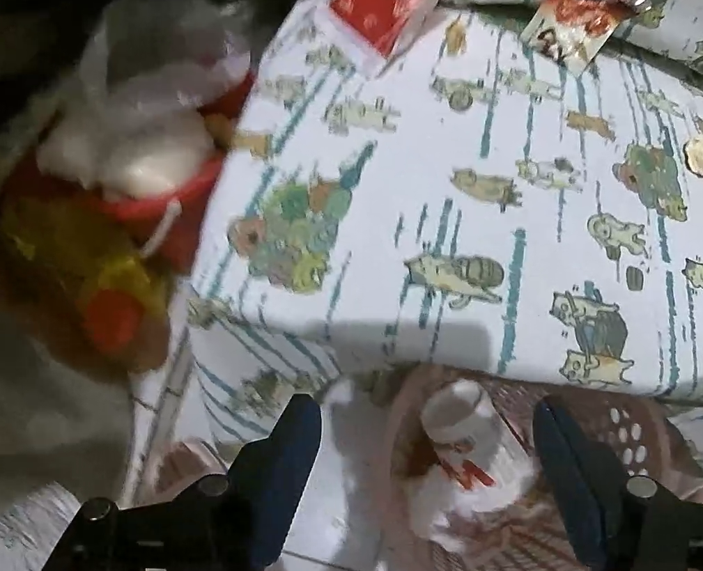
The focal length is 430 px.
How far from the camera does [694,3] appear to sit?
22.6cm

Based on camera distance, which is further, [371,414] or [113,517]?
[371,414]

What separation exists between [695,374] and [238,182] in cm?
30.1

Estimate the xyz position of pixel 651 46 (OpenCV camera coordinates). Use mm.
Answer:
(278, -239, 291)

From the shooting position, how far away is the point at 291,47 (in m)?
0.32

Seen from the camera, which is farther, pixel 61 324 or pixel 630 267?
pixel 61 324

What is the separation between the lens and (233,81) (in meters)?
0.40

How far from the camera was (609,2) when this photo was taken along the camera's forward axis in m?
0.26

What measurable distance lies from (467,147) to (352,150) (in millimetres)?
76

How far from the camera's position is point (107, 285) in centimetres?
43.1

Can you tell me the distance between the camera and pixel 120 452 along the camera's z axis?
0.45 metres

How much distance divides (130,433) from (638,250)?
0.56 metres

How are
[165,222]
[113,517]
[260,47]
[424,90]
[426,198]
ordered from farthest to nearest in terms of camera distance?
[260,47]
[165,222]
[424,90]
[426,198]
[113,517]

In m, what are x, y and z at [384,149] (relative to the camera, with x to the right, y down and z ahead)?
(0.019, -0.087, 0.265)

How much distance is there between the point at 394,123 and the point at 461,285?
0.13 metres

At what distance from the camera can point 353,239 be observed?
0.23 m

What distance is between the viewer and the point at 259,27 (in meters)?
0.47

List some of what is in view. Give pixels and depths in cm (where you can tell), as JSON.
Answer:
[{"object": "pink perforated basket", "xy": [625, 448]}, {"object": "yellow bottle", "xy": [109, 282], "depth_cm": 43.0}, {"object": "plastic bag", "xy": [150, 156], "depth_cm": 36.5}, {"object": "sauce-stained wrapper", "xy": [581, 8], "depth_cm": 27.5}, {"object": "white paper cup", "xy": [464, 448], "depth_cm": 31.9}, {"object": "cat-print cushion", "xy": [499, 212], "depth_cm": 24.0}]
